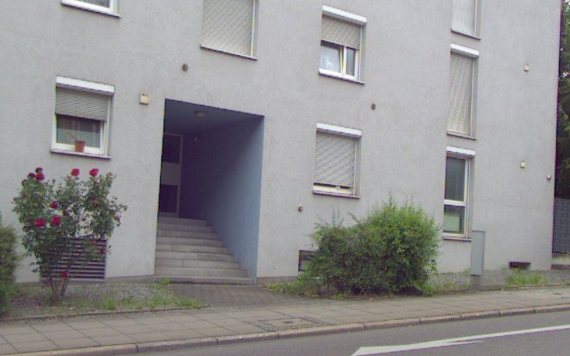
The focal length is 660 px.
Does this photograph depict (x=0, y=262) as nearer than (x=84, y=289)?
Yes

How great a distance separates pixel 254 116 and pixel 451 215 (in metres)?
7.03

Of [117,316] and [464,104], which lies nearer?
[117,316]

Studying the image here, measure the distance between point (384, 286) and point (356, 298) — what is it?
53.0 inches

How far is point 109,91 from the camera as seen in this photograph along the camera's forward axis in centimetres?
1296

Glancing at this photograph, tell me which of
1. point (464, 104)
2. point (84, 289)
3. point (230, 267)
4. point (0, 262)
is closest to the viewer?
point (0, 262)

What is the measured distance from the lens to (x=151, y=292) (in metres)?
11.5

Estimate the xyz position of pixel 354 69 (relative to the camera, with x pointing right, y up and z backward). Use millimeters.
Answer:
(1682, 2585, -16961)

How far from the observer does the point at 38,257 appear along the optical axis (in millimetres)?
10556

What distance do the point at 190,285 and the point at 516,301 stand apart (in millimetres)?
6165

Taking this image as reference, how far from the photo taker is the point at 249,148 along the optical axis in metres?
15.3

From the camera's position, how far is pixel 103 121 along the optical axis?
13010 mm

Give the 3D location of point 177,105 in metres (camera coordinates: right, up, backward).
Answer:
(-2.42, 1.56, -14.85)

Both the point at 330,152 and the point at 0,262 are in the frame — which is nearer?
the point at 0,262

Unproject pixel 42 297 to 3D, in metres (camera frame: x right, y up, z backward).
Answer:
(-4.00, -1.89, -10.57)

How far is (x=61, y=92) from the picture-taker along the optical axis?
12575 mm

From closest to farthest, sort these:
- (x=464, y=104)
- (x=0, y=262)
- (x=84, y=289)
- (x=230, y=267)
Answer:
(x=0, y=262) < (x=84, y=289) < (x=230, y=267) < (x=464, y=104)

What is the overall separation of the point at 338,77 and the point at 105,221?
7799 mm

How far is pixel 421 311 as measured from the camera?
36.8 feet

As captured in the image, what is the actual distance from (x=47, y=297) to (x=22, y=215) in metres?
1.34

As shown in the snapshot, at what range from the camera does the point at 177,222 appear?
52.8 feet

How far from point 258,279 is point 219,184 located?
8.99 ft

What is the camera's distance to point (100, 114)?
1296 cm
